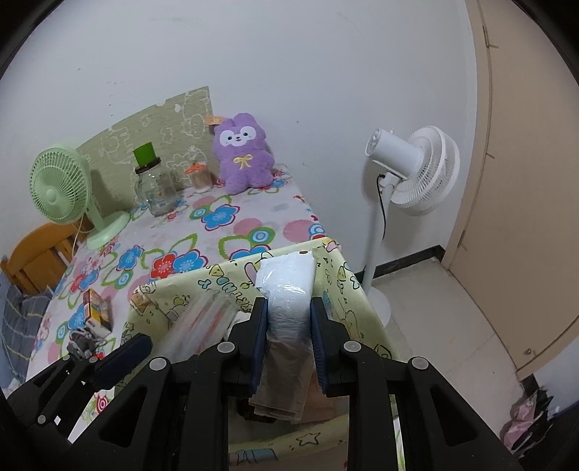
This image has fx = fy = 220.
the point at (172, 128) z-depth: 490 mm
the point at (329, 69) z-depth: 474 mm
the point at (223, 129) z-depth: 488 mm
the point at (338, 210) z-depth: 790 mm
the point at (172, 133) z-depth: 500 mm
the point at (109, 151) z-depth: 460 mm
